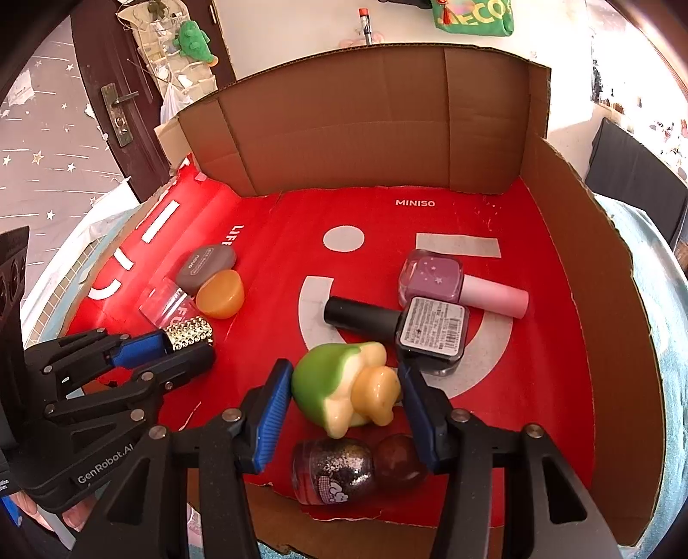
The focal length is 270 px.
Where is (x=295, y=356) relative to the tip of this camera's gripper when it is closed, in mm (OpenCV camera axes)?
(-29, -4, 17)

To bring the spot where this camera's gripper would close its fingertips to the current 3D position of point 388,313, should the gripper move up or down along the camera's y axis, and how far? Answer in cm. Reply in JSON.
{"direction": "up", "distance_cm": 2.9}

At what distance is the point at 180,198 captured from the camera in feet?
0.790

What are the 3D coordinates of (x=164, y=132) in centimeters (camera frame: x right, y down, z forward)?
(-19.8, -18.2, 19.5)

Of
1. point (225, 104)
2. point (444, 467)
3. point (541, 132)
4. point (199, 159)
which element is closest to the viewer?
point (444, 467)

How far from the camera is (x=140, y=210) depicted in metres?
0.197

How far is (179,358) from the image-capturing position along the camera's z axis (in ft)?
0.398

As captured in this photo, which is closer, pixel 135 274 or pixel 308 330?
pixel 308 330

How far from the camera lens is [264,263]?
0.200 m

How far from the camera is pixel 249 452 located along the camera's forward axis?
0.212 ft

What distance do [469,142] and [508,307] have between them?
0.143 meters

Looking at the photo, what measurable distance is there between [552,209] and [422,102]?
128mm

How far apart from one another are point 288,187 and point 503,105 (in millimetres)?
228

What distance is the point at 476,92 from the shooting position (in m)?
0.137

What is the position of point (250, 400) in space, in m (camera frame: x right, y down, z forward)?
(-0.035, 0.037, 0.088)

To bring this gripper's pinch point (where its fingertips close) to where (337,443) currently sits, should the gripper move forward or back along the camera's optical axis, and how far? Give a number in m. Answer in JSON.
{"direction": "back", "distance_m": 0.034}

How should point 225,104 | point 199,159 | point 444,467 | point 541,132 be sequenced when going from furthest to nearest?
point 199,159, point 225,104, point 541,132, point 444,467

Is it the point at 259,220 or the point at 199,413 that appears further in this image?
the point at 259,220

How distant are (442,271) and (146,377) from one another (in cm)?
16.7

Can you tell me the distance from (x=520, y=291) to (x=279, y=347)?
0.145 m

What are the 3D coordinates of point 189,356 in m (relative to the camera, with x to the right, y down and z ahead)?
(-0.087, 0.032, 0.127)

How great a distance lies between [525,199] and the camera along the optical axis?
16.9 cm

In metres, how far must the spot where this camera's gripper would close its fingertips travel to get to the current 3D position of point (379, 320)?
0.031

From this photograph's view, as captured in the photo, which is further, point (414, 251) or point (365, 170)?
point (365, 170)

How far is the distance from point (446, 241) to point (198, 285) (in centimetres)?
18.9

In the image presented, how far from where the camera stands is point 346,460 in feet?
0.288

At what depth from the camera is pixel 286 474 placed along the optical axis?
10.4 cm
